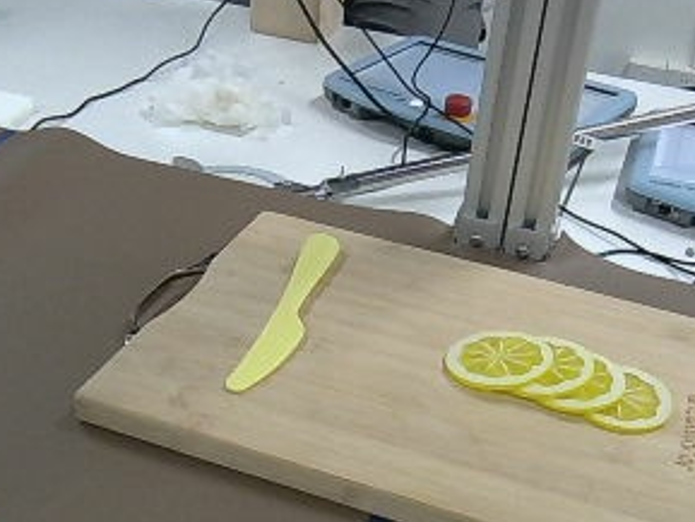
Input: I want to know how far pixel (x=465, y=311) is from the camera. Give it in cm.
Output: Approximately 66.7 centimeters.
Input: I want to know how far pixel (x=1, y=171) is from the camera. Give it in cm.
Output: Approximately 82.1 centimeters.
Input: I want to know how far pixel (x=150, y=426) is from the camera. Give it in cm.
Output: Approximately 56.0 centimeters.
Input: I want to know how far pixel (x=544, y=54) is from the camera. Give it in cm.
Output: Approximately 68.7 centimeters.
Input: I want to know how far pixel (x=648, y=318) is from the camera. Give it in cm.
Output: Approximately 67.8 centimeters.
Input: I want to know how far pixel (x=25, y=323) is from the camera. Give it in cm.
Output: Approximately 65.5 centimeters.
